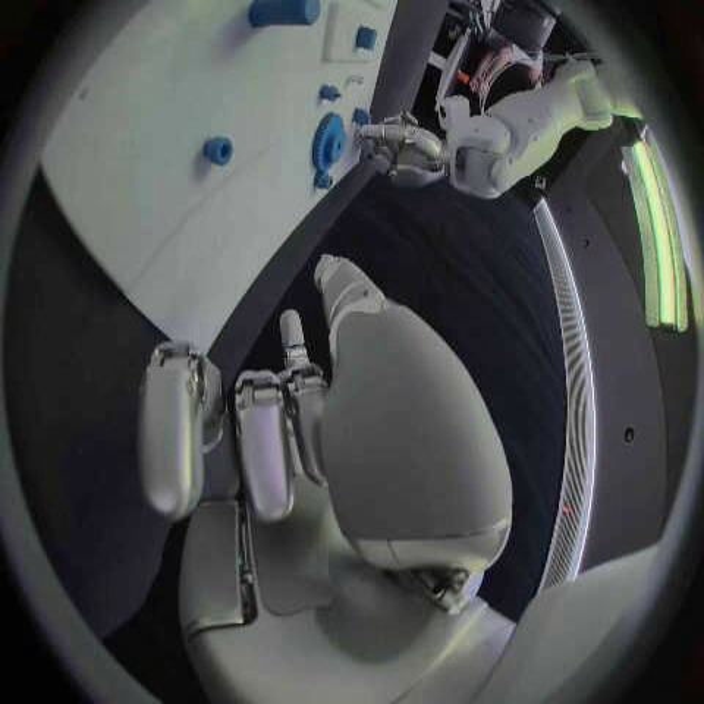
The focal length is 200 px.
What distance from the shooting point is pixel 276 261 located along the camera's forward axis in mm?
254

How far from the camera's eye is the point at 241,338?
0.259 m

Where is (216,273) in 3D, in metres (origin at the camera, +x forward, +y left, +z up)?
(0.152, 0.117, 0.057)

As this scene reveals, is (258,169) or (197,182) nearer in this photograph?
(197,182)

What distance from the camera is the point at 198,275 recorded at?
131 mm

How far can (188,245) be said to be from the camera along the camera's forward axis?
107 millimetres

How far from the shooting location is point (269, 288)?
0.271 m

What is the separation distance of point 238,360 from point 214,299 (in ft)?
0.423

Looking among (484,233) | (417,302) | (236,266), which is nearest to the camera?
(236,266)

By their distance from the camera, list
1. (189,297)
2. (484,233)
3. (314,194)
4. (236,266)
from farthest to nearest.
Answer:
(484,233) > (314,194) > (236,266) > (189,297)

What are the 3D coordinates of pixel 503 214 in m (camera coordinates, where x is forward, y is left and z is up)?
(1.262, -1.368, 0.965)

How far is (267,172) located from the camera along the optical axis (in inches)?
5.80

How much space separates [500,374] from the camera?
83.9cm

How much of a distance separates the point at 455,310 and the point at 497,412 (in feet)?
1.493

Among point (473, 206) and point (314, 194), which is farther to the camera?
point (473, 206)

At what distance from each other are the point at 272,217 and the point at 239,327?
12.0 cm

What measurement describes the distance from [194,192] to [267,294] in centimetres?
18.8

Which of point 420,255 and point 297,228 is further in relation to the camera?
point 420,255

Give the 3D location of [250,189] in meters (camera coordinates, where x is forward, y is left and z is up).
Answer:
(0.140, 0.084, 0.113)

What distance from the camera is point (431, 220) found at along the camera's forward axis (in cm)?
97.3

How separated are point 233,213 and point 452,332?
891 millimetres

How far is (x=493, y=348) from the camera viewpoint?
2.830ft

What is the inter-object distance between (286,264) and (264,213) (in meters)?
0.113
